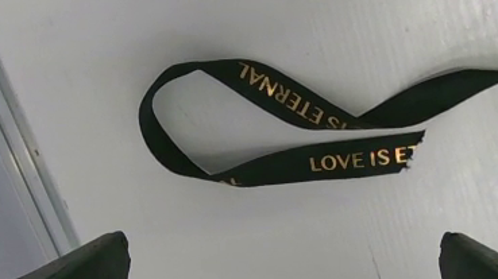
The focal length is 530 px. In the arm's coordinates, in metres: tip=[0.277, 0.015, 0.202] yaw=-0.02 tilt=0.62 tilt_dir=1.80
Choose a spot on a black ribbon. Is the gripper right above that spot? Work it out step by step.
Black ribbon: at (373, 155)
Going straight down, the gripper lands at: (338, 128)
Gap right in the picture ≈ 0.020 m
Gap up in the picture ≈ -0.018 m
Picture right, in the arm's axes = (cos(yaw), sin(yaw)) = (cos(-0.02), sin(-0.02)) = (1.000, -0.020)
Picture up, in the arm's axes = (-sin(yaw), cos(yaw)) = (0.020, 1.000)
Move = gap right × picture right + gap up × picture up = 0.020 × (1.000, -0.020) + (-0.018) × (0.020, 1.000) = (0.020, -0.018) m
Target = tip + move = (0.277, 0.015) + (0.020, -0.018) = (0.297, -0.003) m
Length of the move = √(0.020² + (-0.018)²) = 0.027 m
Lined up (within 0.02 m)? 0.027 ≥ 0.02, so no
